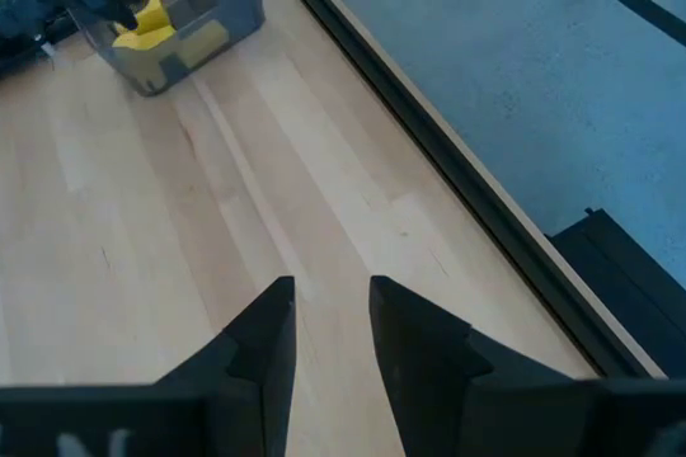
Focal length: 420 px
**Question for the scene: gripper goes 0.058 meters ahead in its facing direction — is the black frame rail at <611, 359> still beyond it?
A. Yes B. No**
A

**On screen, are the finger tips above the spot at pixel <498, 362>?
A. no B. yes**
B

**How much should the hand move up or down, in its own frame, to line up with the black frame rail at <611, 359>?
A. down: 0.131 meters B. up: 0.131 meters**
A

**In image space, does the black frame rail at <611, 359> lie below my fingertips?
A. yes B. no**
A

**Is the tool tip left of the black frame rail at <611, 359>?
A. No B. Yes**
B

